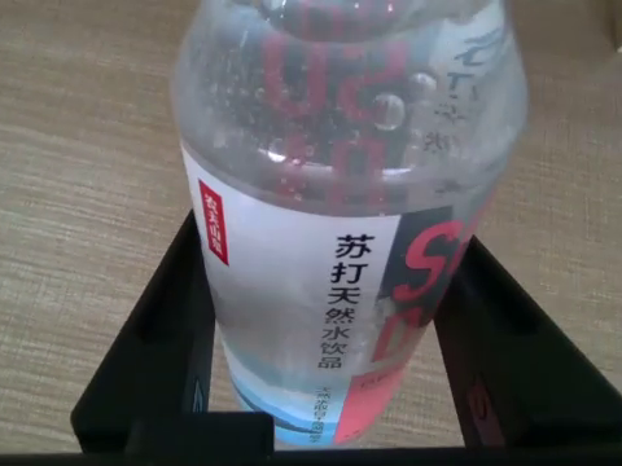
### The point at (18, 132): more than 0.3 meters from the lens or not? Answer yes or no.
No

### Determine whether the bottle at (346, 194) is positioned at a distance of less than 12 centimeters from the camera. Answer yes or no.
Yes

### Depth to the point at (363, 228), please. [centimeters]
Around 6.4 centimeters

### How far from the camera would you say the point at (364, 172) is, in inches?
Around 2.4 inches

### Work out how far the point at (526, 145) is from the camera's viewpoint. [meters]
Around 0.264 meters

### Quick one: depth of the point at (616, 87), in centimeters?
Around 28.6 centimeters

